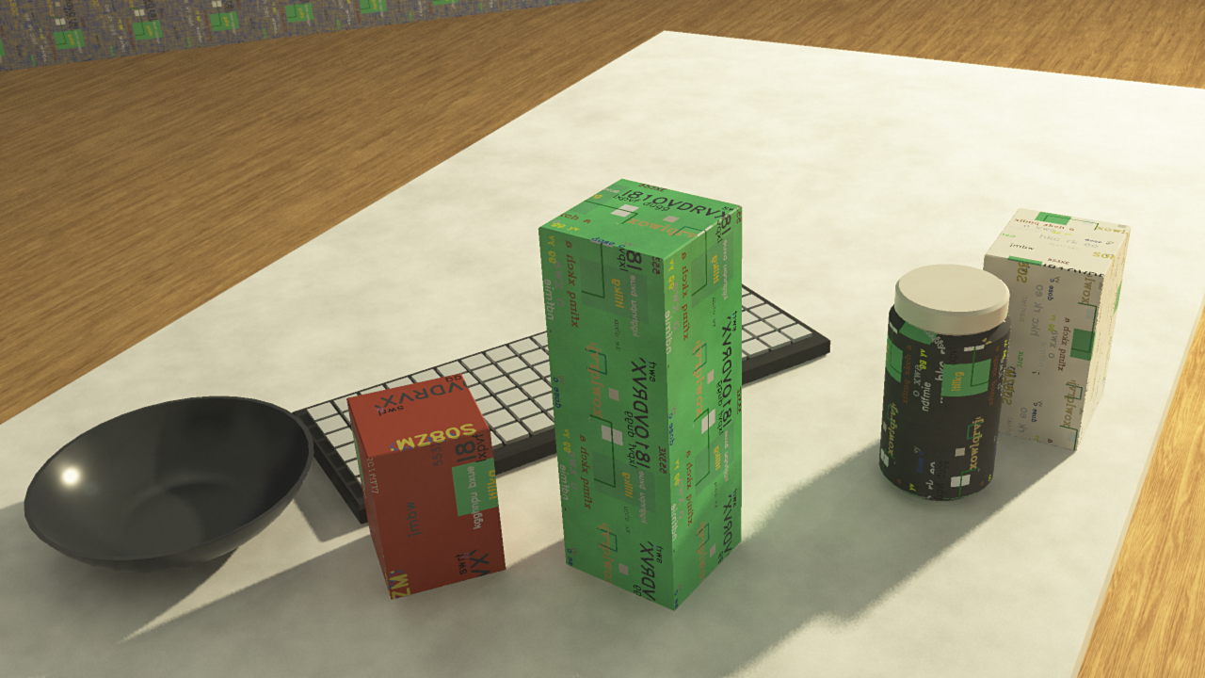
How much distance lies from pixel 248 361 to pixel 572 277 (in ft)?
1.364

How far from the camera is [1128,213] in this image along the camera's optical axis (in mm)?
1109

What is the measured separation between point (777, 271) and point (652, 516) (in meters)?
0.416

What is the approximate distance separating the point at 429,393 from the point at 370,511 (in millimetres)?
76

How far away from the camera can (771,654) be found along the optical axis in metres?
0.668

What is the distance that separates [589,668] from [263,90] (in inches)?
123.53

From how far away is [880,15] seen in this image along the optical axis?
3.866 meters

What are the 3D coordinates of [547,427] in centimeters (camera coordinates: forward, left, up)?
(83.5, 3.6, -5.7)

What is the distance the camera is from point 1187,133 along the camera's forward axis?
126.1 centimetres

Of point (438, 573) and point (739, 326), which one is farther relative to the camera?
point (438, 573)

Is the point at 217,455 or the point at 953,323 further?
the point at 217,455

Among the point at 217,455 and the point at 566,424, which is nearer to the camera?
the point at 566,424

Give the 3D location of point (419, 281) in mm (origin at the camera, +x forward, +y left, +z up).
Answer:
(1066, 151, 48)

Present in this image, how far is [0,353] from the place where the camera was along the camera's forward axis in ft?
7.567

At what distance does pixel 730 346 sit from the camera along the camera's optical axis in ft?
2.209

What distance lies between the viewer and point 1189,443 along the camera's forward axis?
1.882 meters

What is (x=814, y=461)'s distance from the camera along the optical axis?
0.814 metres
